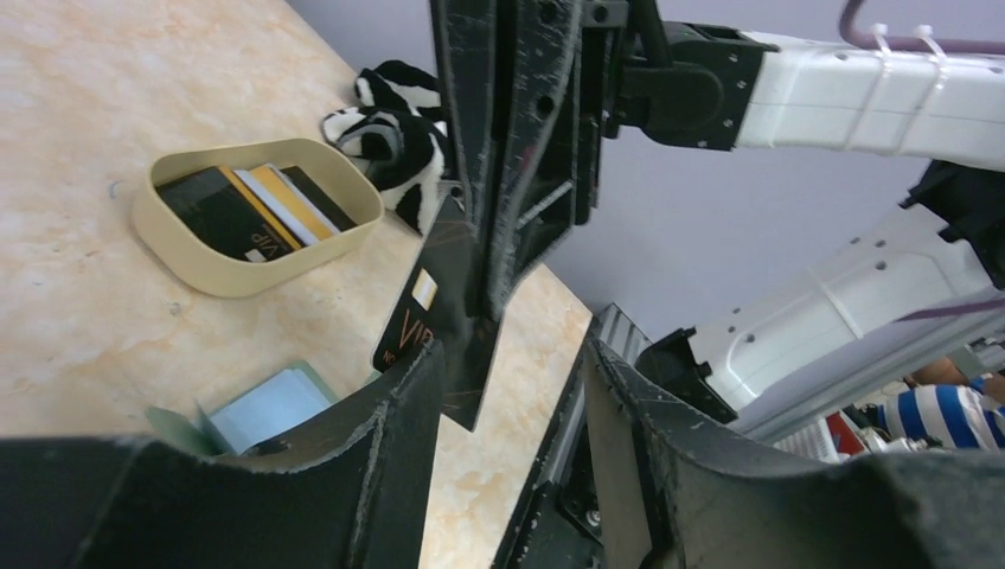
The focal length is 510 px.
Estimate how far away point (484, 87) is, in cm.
19.4
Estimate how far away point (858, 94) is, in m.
0.284
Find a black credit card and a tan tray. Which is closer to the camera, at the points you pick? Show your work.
Black credit card: at (452, 289), depth: about 17.6 cm
Tan tray: at (238, 275), depth: about 32.6 cm
Comparison: 17.6 < 32.6
Closer to the camera: black credit card
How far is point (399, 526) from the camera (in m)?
0.090
